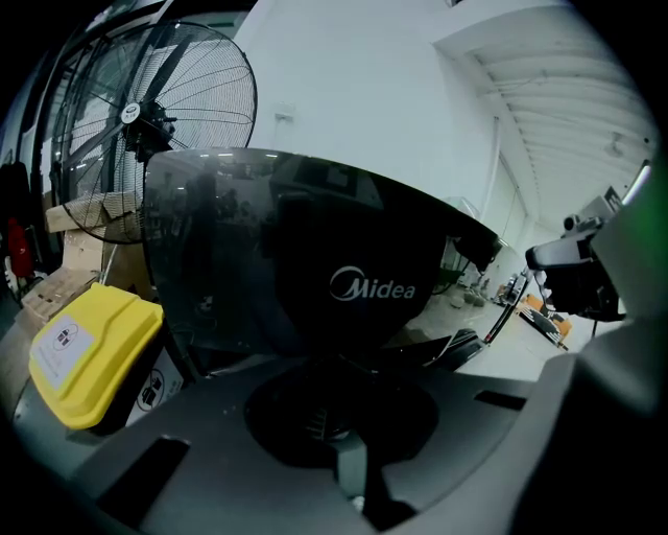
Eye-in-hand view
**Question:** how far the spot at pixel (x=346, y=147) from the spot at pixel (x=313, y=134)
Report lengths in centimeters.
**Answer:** About 19.7 cm.

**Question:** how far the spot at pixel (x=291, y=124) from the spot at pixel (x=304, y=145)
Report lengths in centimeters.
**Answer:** About 12.6 cm.

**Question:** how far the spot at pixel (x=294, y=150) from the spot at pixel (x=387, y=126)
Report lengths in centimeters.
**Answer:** About 48.5 cm.

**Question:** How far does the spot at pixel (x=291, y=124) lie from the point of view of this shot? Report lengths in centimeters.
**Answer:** About 60.7 cm.

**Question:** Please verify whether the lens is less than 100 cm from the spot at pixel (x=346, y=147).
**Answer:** Yes.

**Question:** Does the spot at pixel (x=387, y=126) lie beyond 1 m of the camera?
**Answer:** No.

